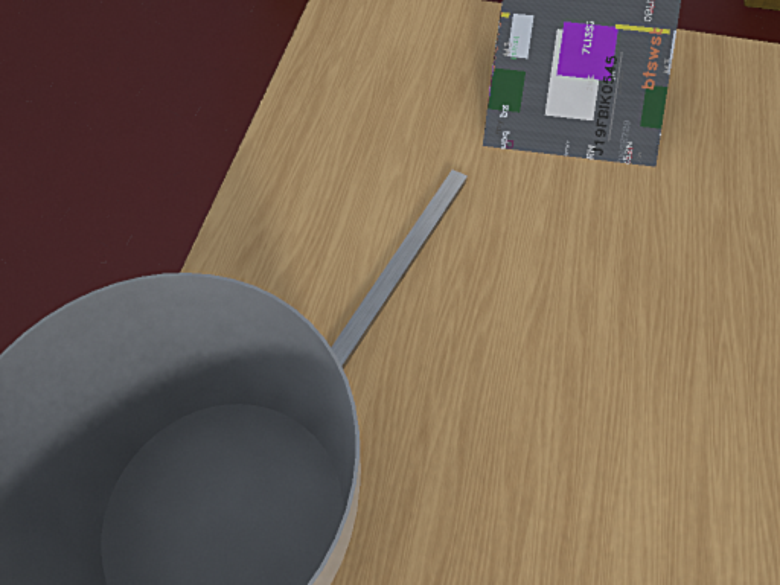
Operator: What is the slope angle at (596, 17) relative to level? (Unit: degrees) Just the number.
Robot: 31
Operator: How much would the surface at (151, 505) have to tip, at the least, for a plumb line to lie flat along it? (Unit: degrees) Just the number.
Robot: 90
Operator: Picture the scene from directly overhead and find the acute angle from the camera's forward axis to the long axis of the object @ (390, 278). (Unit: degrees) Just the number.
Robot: 30
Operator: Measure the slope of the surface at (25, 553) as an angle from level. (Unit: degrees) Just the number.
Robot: 84
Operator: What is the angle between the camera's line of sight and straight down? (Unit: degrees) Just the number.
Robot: 30
